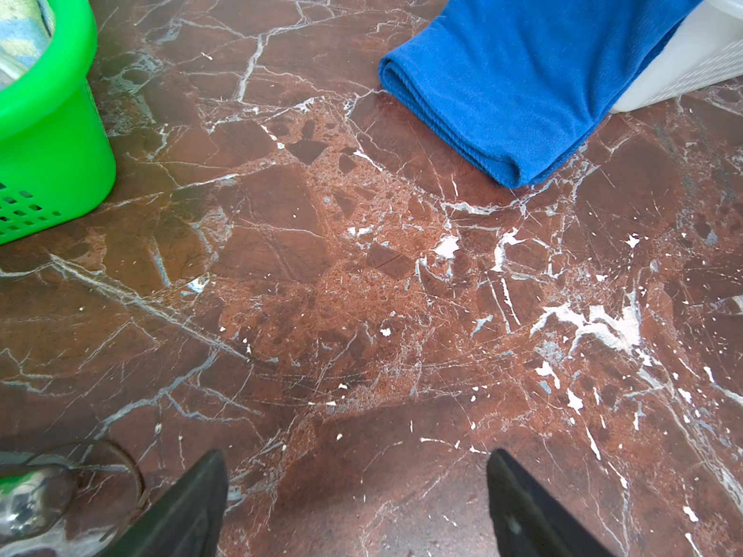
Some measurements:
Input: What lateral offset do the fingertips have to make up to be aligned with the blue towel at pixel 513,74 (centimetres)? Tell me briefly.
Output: Should be 14.5 cm right.
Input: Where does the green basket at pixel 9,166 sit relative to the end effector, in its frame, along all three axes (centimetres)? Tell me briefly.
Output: The move is 16.1 cm left, 6.7 cm up and 9.9 cm forward.
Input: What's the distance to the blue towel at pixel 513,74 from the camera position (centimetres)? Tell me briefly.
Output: 29.0 cm, roughly.
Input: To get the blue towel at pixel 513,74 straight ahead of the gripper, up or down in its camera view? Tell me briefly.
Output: In the picture, up.
